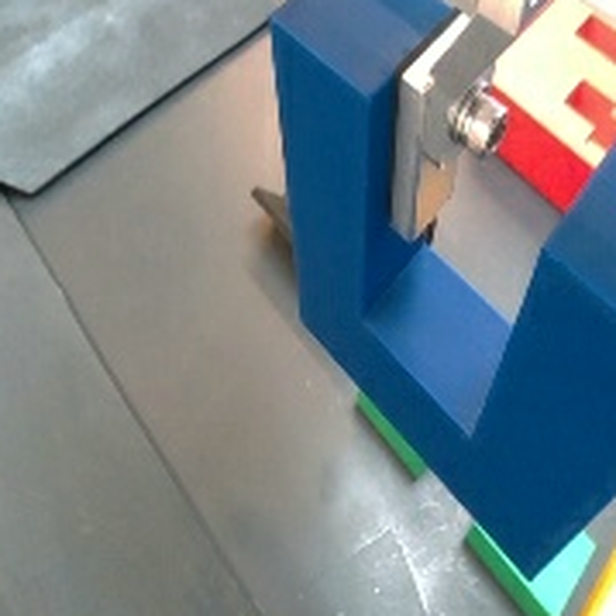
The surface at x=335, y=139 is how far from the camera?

12.4 cm.

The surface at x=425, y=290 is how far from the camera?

16.5 cm.

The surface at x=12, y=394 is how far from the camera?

34.5 cm.

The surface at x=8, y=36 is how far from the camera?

46.0 cm.

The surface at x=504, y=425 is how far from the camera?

13.1 cm.

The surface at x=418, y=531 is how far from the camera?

36.5 cm.

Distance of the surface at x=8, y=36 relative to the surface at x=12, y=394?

25.4 cm.

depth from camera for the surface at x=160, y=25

51.2 cm.

